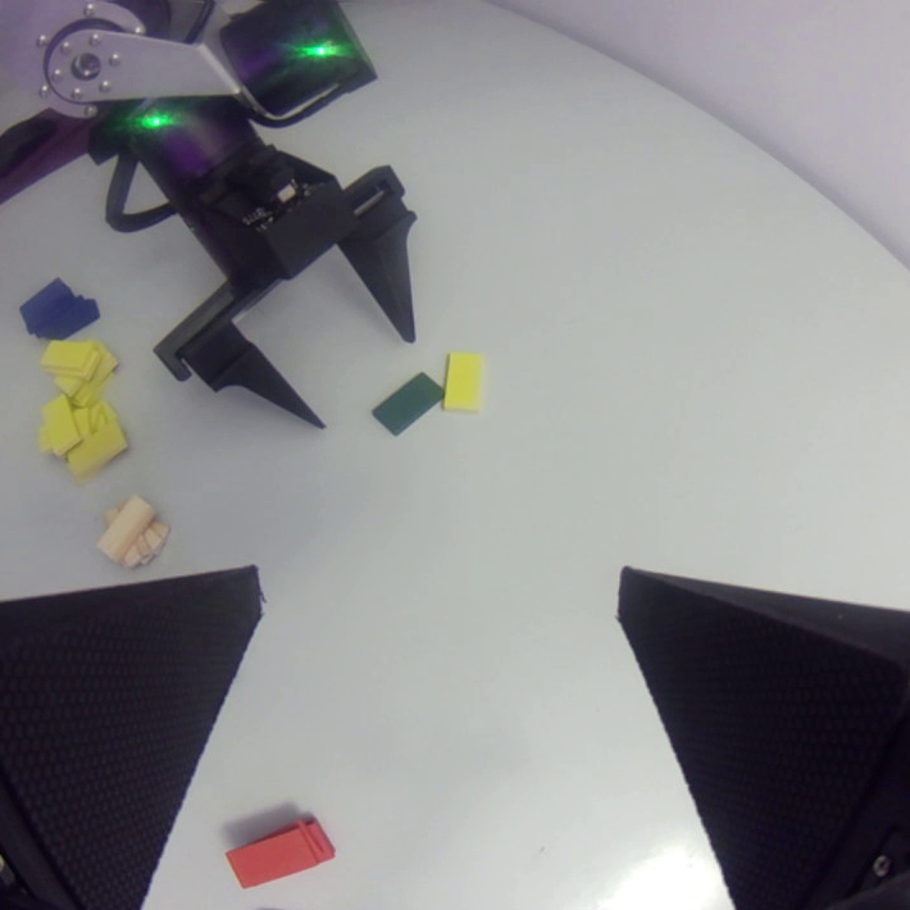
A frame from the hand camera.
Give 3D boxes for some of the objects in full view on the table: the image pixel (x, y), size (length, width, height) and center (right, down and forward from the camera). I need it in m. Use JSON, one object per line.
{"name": "red block", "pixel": [301, 846], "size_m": [0.051, 0.022, 0.024], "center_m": [-0.082, 0.194, 0.228]}

